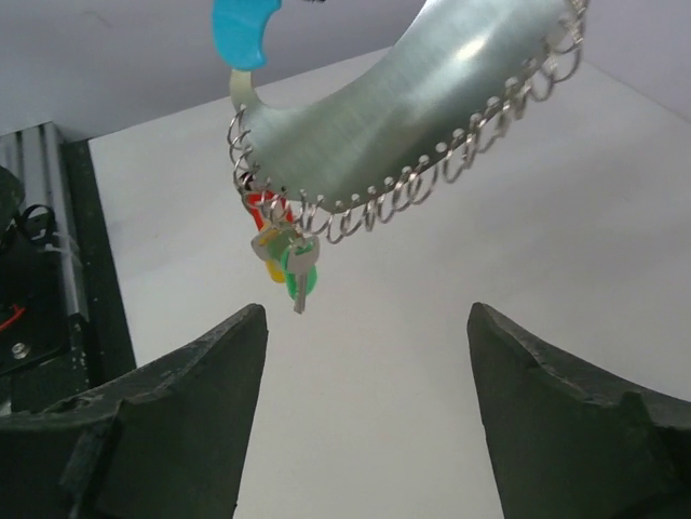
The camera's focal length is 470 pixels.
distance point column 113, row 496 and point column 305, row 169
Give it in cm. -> Around 17.0 cm.
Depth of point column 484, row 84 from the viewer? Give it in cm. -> That's 18.0 cm.
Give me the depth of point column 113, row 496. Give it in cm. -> The camera is 6.2 cm from point column 113, row 496.
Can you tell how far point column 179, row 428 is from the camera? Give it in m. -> Maybe 0.082 m.
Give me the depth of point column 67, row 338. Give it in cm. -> Approximately 43.8 cm.
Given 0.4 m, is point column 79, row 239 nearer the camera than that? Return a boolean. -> false
